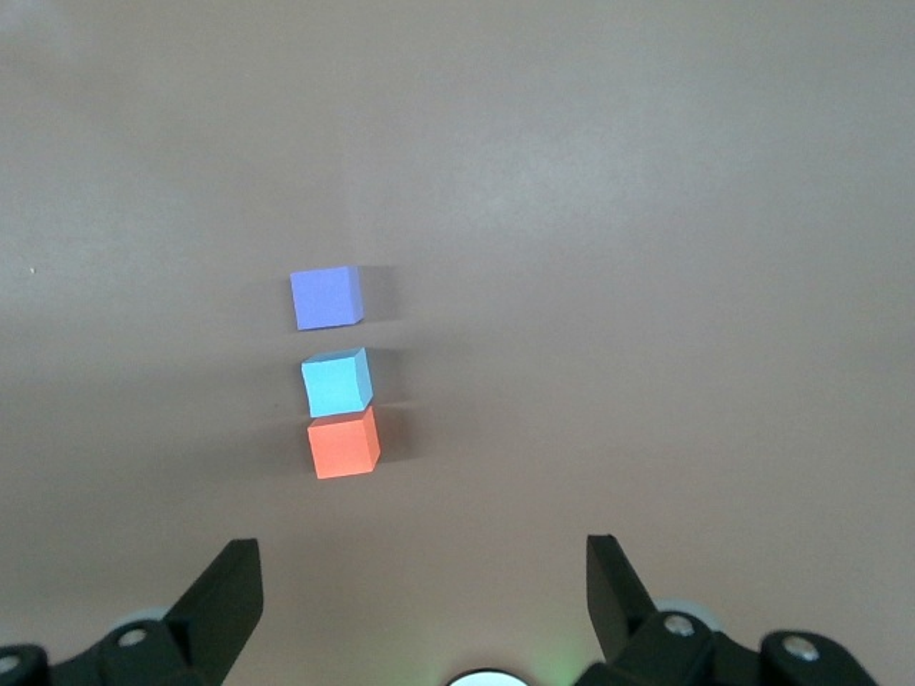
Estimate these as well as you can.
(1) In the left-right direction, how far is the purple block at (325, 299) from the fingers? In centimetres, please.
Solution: About 12.6 cm to the left, I think.
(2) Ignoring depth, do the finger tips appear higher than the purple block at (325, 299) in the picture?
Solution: No.
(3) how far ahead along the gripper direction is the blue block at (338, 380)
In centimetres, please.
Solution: 42.5 cm forward.
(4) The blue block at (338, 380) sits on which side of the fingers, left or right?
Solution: From what I can see, left.
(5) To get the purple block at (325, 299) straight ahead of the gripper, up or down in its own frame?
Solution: Move the gripper up.
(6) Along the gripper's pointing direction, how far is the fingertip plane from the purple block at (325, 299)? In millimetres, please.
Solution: Around 420 mm to go.
